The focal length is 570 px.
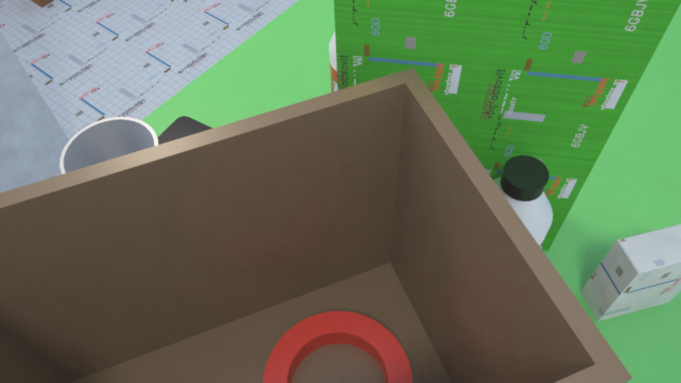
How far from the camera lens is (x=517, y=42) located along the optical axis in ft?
1.106

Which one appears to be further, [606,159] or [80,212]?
[606,159]

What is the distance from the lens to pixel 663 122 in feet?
1.973

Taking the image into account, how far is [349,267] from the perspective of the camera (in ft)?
1.592

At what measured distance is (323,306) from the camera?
0.485 metres

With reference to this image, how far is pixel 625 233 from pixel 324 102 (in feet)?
1.145

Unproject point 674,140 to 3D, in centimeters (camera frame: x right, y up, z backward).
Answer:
(34.5, 5.2, -58.6)

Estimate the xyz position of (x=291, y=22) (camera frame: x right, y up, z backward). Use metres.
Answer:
(-0.062, 0.214, -0.718)

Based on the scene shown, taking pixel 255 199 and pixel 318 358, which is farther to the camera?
pixel 318 358

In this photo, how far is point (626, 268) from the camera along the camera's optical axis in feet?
1.365

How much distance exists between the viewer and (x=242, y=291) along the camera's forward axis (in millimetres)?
446

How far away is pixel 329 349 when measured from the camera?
0.462m

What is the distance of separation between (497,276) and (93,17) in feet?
7.635

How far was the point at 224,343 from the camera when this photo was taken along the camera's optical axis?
18.43 inches

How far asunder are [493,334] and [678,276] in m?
0.199

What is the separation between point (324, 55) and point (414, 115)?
369mm

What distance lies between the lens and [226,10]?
2237mm

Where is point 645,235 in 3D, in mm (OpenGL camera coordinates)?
(226, -33, -420)

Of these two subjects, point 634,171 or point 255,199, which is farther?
point 634,171

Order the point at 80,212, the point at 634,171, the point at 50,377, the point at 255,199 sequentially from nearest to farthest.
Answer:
1. the point at 80,212
2. the point at 255,199
3. the point at 50,377
4. the point at 634,171

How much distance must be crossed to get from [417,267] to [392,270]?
0.243 ft

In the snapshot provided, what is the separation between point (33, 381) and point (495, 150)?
36.1cm

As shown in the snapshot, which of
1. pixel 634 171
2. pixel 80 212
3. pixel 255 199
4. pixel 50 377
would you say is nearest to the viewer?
pixel 80 212
